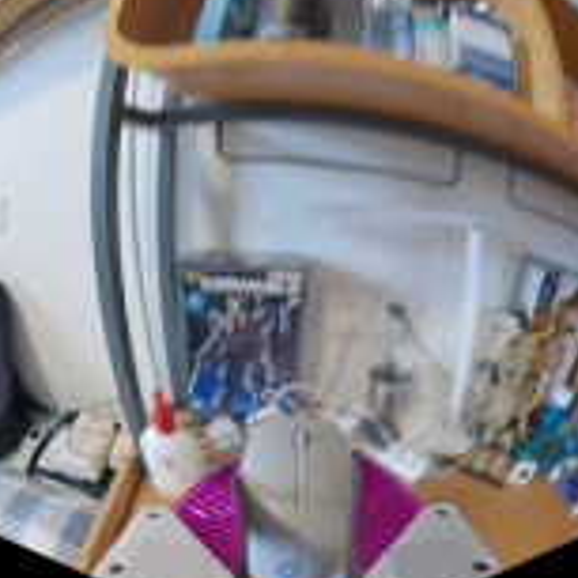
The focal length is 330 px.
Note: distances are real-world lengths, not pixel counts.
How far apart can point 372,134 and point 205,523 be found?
20.63 inches

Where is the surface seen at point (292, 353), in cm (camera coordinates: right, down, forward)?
(0.6, 9.9, 51.0)

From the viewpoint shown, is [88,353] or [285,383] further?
[88,353]

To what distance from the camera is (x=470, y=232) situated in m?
0.445

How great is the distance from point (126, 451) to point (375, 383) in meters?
0.488

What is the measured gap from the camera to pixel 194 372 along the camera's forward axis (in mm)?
532

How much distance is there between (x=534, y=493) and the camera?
15.07 inches

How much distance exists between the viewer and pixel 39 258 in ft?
1.855

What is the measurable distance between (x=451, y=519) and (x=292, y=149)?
50.4 centimetres

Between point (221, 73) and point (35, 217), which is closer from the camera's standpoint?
point (221, 73)

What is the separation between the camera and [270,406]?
544 millimetres

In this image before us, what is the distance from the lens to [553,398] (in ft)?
1.635

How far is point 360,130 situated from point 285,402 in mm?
462

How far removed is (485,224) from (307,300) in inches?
13.56

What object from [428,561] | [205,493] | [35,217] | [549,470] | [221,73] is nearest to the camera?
[428,561]

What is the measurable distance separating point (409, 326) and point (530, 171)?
0.347m

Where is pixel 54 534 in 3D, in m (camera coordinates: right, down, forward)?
(-0.369, 0.358, 0.290)

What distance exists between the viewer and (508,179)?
0.461 metres

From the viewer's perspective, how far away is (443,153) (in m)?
0.465

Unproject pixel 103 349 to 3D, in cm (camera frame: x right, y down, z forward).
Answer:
(-40.2, 11.9, 62.8)

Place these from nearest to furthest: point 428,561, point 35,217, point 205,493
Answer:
point 428,561, point 205,493, point 35,217

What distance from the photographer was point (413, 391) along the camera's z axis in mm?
608
